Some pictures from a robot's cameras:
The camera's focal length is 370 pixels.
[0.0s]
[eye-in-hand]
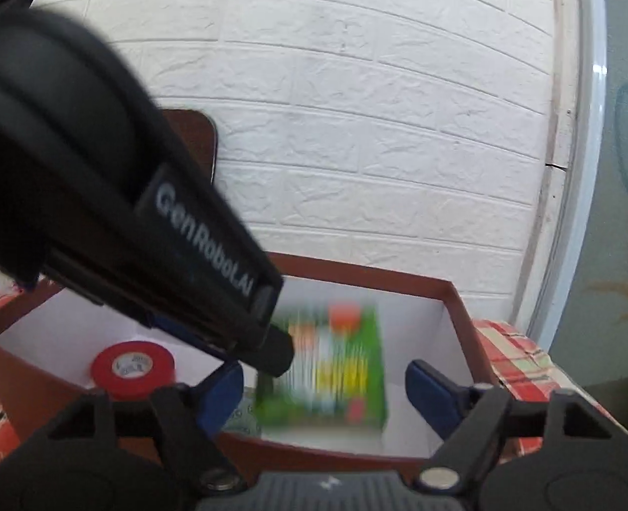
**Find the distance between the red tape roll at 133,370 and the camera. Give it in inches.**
10.1 inches

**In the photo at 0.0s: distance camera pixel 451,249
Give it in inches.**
19.7 inches

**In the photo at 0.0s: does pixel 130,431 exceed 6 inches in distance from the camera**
nope

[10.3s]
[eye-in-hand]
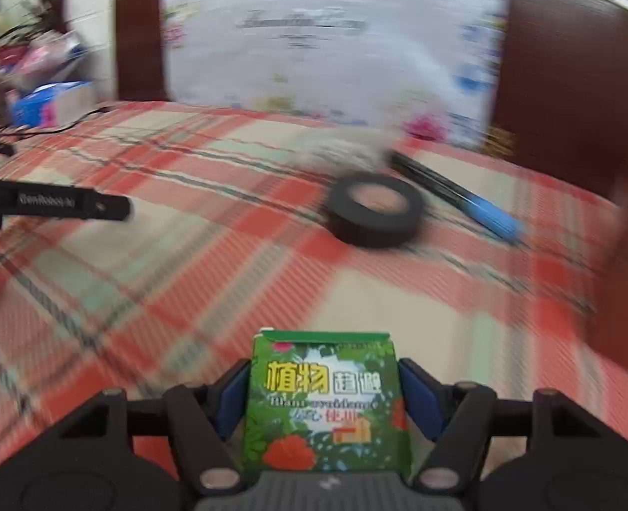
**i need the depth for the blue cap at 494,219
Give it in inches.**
9.9 inches

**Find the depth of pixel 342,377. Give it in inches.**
4.5 inches

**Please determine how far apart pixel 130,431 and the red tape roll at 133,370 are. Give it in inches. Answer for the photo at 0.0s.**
8.2 inches

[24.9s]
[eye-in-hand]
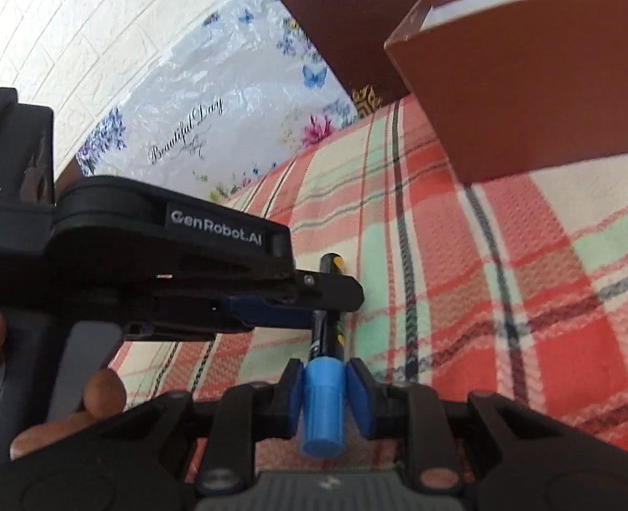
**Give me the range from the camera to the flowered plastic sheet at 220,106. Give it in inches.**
19.4 inches

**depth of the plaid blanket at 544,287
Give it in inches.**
5.3 inches

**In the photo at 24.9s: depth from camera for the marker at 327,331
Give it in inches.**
6.0 inches

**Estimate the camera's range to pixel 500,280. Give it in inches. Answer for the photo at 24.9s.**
5.9 inches

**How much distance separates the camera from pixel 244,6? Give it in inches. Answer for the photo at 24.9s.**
15.8 inches

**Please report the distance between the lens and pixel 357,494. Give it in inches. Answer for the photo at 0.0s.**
1.9 inches

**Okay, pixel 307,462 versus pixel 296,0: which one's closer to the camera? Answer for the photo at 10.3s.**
pixel 307,462

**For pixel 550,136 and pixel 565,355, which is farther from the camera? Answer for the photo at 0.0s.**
pixel 565,355

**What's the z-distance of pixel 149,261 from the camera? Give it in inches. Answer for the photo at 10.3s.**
8.5 inches

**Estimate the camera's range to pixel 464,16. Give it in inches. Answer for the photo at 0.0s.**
16.2 inches

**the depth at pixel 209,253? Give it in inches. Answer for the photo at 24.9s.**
4.4 inches

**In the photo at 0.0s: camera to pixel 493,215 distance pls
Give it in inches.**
19.6 inches

